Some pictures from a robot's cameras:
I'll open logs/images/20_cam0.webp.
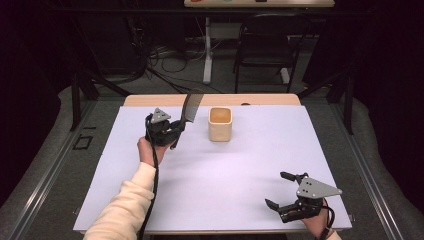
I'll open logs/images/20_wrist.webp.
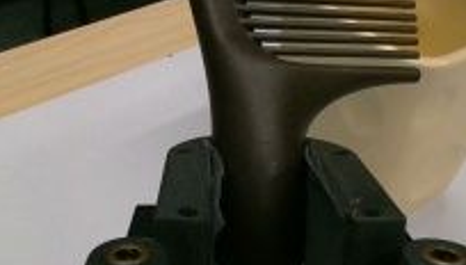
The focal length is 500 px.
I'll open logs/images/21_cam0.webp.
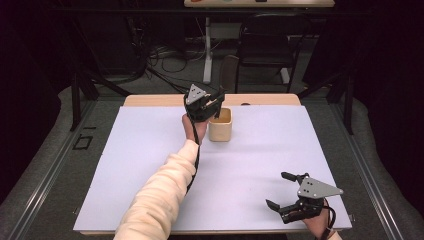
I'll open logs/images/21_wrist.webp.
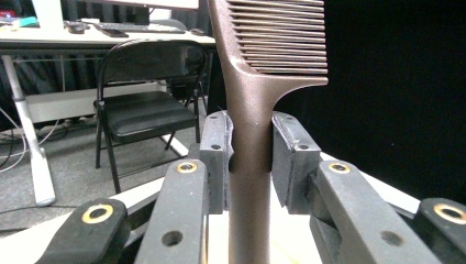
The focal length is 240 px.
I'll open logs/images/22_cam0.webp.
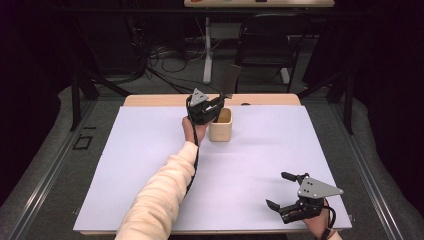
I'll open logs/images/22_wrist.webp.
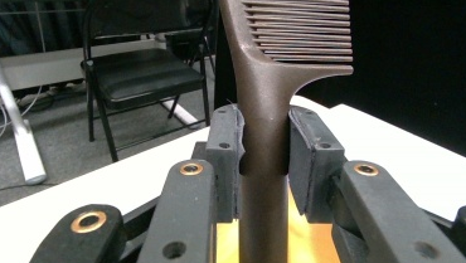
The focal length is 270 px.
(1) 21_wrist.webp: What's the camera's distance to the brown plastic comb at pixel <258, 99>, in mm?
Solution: about 100mm
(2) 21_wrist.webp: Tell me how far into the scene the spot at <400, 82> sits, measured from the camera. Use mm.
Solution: about 687mm
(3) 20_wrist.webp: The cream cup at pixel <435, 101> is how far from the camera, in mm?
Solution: about 180mm
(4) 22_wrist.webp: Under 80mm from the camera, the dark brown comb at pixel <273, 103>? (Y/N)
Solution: N
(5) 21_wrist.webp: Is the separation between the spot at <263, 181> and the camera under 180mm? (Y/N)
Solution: Y
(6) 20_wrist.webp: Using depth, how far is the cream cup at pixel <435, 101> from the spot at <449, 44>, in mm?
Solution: about 73mm
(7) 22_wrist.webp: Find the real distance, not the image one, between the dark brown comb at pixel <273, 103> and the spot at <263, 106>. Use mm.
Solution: about 4mm
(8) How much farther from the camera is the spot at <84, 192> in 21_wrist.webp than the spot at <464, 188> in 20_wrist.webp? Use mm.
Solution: 888mm
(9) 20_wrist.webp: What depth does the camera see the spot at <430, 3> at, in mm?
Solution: about 240mm
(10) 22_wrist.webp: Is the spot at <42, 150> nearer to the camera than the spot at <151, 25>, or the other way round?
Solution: the spot at <151, 25>
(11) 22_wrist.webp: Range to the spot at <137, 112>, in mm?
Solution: about 1553mm
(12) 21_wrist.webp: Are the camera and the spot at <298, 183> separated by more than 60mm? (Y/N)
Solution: Y
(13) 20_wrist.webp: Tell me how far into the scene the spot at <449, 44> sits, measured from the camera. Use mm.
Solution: about 239mm
